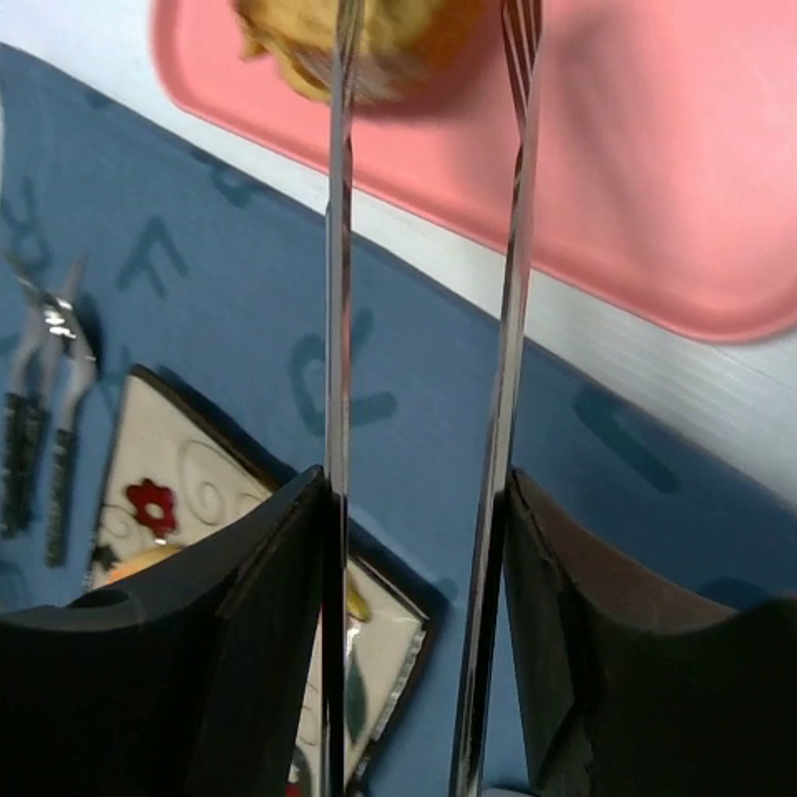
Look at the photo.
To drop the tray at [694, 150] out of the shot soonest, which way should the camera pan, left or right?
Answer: left
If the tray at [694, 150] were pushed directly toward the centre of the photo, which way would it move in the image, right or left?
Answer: left
